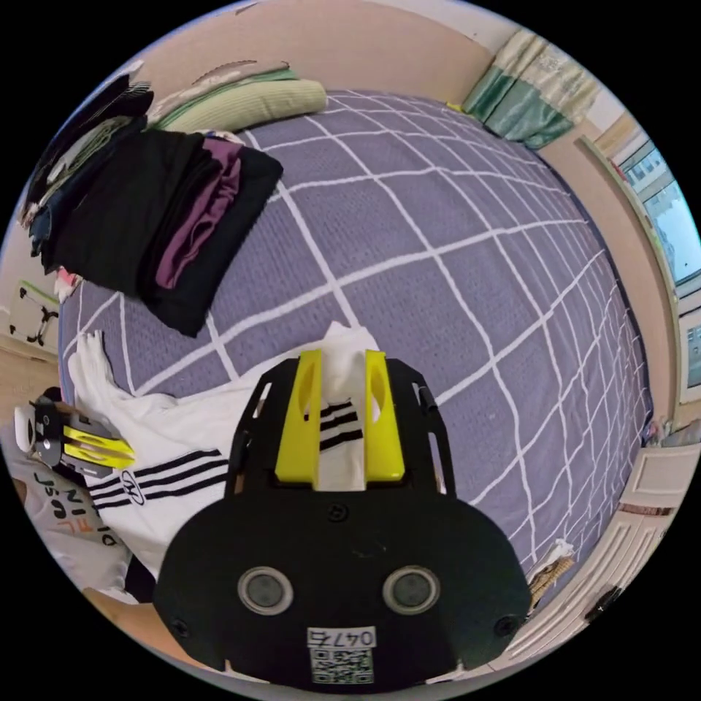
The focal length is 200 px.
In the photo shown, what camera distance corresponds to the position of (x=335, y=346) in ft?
0.80

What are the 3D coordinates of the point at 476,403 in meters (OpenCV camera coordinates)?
(0.191, 0.073, 0.272)

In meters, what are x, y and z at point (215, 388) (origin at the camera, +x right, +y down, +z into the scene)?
(-0.172, 0.042, 0.224)

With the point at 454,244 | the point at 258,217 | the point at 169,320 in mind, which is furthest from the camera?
the point at 454,244

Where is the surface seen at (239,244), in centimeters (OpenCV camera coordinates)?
(-15.9, -15.9, 24.3)

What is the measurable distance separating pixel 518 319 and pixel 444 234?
21.0 cm

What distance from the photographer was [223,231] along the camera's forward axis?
8.54 inches

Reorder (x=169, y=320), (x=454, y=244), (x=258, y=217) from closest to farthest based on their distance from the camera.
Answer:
(x=169, y=320) → (x=258, y=217) → (x=454, y=244)

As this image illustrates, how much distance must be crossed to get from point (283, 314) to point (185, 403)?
18.1 centimetres

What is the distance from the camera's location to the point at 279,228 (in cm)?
26.1

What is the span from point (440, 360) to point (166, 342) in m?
0.39

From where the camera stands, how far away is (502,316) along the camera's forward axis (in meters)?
0.30

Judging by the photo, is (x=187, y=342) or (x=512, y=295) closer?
(x=187, y=342)

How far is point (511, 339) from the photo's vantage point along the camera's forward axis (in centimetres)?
29.5

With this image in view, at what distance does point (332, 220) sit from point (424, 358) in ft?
0.81

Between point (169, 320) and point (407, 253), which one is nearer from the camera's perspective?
point (169, 320)

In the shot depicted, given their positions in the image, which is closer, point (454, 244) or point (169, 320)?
point (169, 320)

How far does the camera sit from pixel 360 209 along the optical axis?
284 mm

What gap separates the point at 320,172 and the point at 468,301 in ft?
1.15

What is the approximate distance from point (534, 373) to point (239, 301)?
0.51 meters

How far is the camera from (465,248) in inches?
12.00

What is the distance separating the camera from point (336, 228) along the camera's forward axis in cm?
27.3

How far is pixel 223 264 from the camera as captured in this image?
225 millimetres
